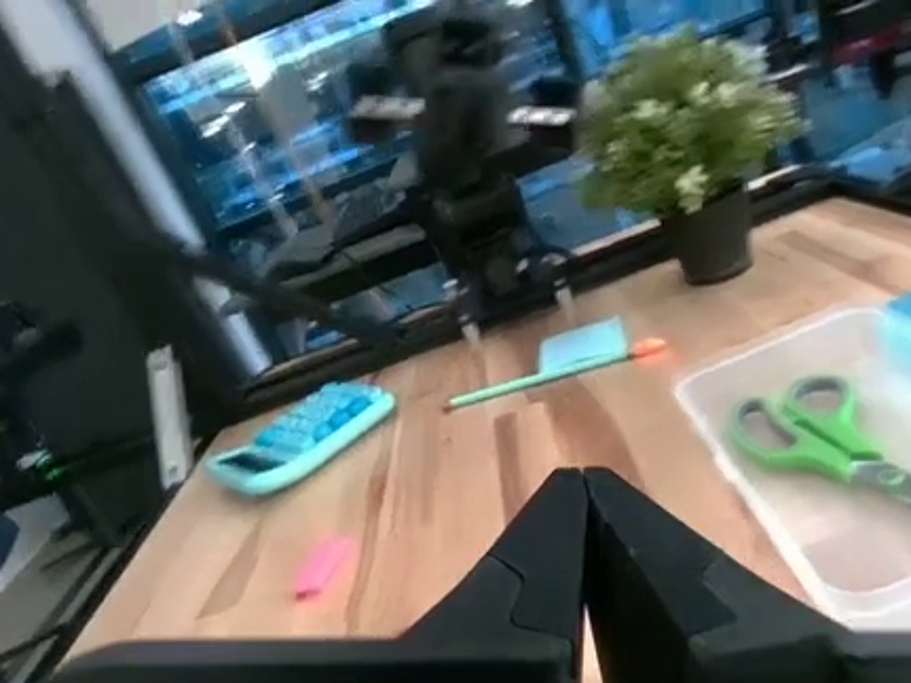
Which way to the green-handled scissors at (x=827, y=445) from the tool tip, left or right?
right

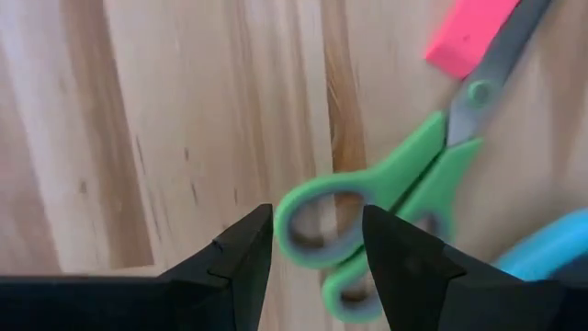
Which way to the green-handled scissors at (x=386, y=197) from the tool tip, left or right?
right

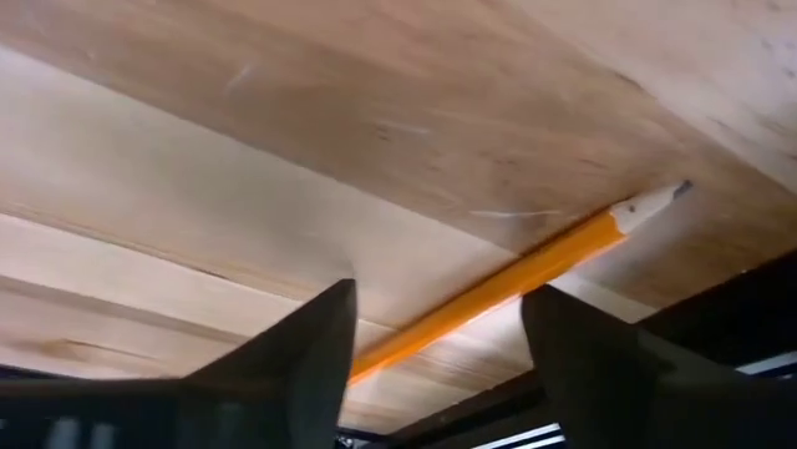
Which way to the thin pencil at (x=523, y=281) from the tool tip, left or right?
right

